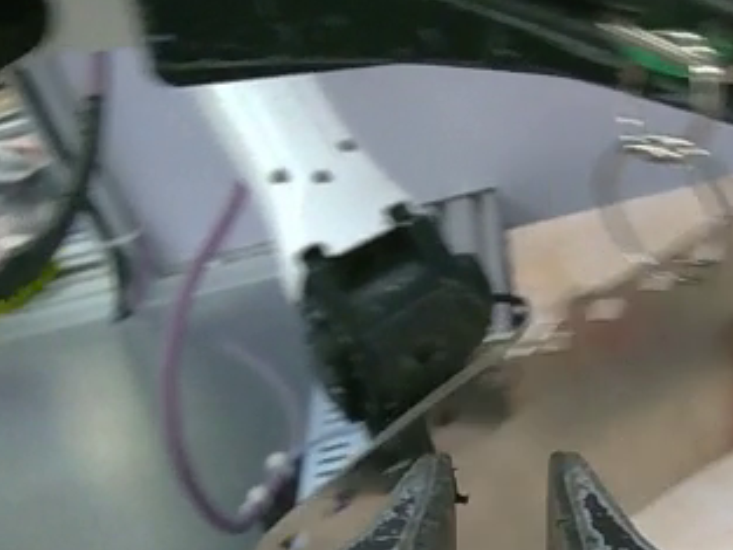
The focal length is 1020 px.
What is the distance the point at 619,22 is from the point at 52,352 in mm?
730

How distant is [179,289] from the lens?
0.828 meters

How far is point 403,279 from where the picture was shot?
471 mm

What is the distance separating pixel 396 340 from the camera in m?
0.461

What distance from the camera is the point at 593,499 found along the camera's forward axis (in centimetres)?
11.6

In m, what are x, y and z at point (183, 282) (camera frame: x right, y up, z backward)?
(-0.140, -0.007, -0.834)

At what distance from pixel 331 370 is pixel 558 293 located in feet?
0.794

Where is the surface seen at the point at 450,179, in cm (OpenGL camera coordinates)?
(7.0, 7.6, -81.4)

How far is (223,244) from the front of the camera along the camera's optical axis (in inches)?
33.42

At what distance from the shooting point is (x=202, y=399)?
0.695m

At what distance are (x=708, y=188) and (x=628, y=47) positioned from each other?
0.617 meters

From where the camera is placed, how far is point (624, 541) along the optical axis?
0.334 ft

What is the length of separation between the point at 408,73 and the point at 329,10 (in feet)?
2.002

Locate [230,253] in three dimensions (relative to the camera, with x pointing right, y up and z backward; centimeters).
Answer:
(-10.5, 1.6, -84.7)

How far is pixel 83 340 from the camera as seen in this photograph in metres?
0.812

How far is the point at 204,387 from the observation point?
704 mm
